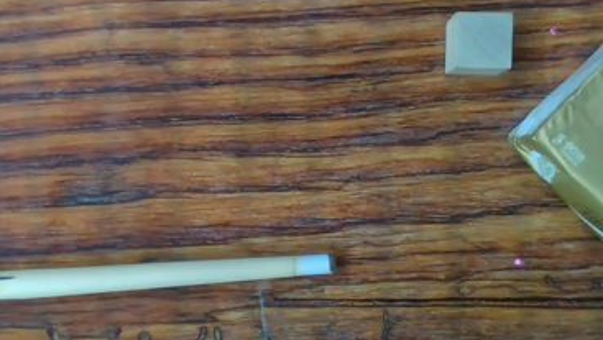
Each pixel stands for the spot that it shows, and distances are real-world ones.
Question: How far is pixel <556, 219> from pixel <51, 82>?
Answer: About 11.7 inches

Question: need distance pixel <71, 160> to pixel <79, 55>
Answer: About 2.4 inches

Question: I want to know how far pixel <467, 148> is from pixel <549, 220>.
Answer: About 2.5 inches

